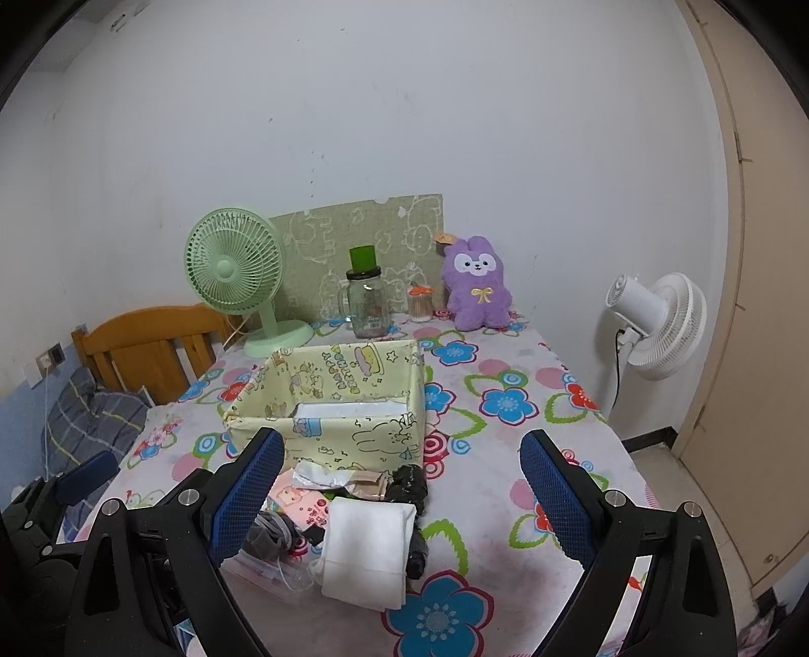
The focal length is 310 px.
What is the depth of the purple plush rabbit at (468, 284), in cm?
65.4
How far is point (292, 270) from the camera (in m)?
0.72
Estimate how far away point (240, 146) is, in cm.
57.1
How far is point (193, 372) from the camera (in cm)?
82.7
